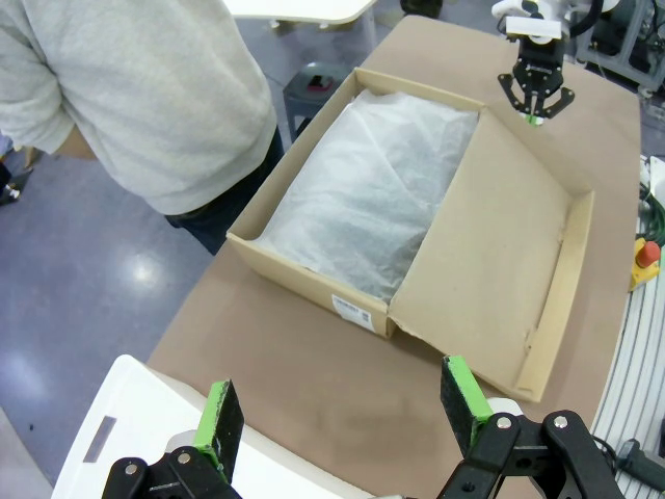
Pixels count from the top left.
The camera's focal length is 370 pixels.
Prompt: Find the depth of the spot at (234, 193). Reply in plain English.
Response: The spot at (234, 193) sits about 71.8 cm away.

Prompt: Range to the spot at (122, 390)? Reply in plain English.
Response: The camera is 36.6 cm from the spot at (122, 390).

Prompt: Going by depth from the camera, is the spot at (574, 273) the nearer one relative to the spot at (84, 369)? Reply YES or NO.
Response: YES

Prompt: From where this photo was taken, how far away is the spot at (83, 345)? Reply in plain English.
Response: Looks like 150.2 cm.

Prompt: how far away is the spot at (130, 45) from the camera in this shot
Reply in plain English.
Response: 37.1 cm from the camera.

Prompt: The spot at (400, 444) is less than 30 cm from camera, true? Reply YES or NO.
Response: NO

